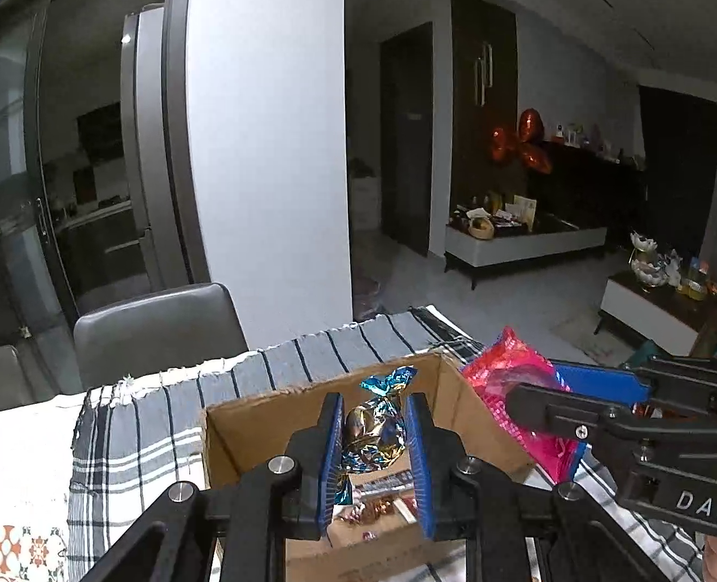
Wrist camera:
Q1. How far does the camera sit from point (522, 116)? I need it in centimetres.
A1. 228 centimetres

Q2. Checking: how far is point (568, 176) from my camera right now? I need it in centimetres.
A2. 253 centimetres

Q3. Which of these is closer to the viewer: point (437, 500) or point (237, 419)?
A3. point (437, 500)

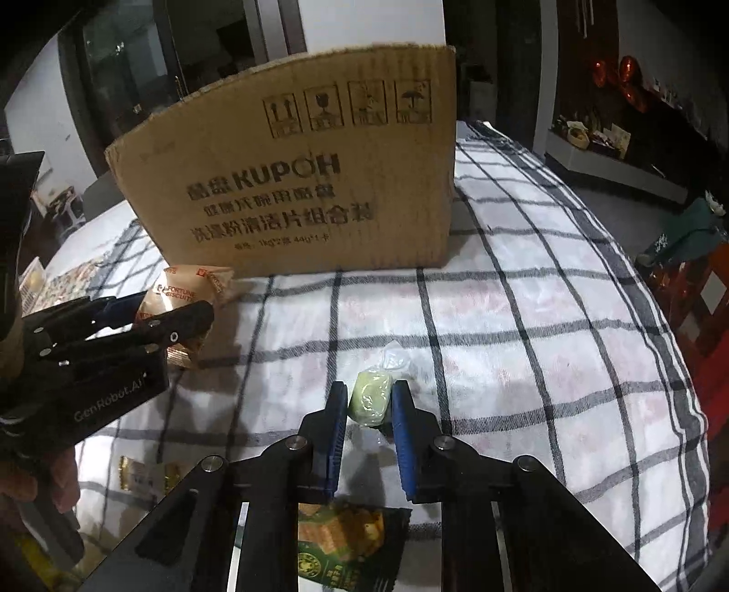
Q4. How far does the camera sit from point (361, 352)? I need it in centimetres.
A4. 17 centimetres

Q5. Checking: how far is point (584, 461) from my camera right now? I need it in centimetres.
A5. 10 centimetres

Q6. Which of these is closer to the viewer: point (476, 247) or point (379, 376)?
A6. point (379, 376)

